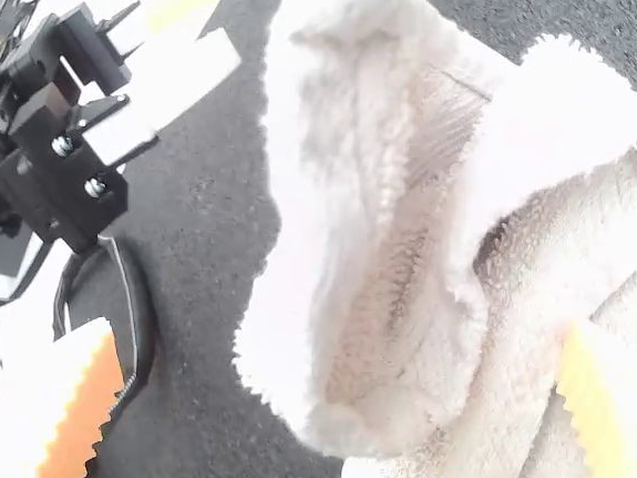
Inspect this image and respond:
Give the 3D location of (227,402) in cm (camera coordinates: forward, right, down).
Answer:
(27.6, -4.3, 7.6)

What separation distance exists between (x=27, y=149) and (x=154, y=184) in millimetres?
208

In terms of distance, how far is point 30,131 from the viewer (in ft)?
0.597

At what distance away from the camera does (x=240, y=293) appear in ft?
0.935

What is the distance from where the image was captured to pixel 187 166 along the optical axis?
1.180 feet

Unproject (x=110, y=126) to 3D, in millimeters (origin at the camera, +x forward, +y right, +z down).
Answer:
(193, -70, -38)

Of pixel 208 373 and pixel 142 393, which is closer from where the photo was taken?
pixel 208 373

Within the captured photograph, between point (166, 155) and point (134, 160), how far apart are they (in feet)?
0.191

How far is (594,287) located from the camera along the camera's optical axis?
0.130 m

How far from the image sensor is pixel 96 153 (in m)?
0.197

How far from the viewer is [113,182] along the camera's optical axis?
0.209 m

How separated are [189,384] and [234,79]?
171 mm

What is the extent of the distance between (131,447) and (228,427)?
11.6 cm

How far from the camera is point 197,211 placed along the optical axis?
33.6 centimetres

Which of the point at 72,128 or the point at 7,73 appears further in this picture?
the point at 7,73

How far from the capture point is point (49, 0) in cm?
138.3

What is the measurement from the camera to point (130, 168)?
0.436m

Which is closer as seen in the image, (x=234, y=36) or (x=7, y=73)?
(x=7, y=73)

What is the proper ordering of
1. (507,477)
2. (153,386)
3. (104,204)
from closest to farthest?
1. (507,477)
2. (104,204)
3. (153,386)

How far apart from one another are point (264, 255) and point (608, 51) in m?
0.175

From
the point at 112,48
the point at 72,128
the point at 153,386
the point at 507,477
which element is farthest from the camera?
the point at 153,386

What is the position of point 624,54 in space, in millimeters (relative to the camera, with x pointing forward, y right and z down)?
(157, 93, -56)

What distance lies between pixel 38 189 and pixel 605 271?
0.594 feet
